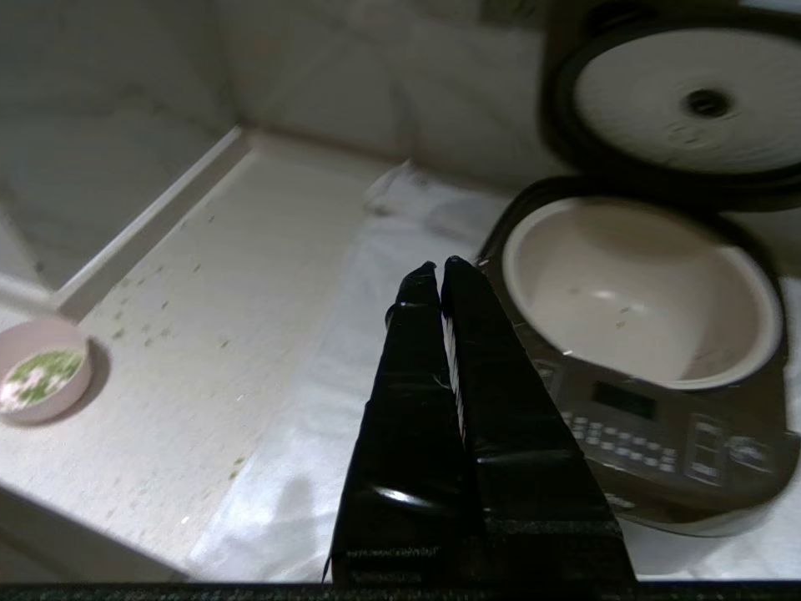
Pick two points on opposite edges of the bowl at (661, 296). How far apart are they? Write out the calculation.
True size ≈ 25.1 cm
Endpoints: (504, 245), (780, 335)
Size in the image = √((780 − 504)² + (335 − 245)²) = 290 px
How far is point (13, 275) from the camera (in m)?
0.634
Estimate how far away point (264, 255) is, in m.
0.736
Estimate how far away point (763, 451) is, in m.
0.378
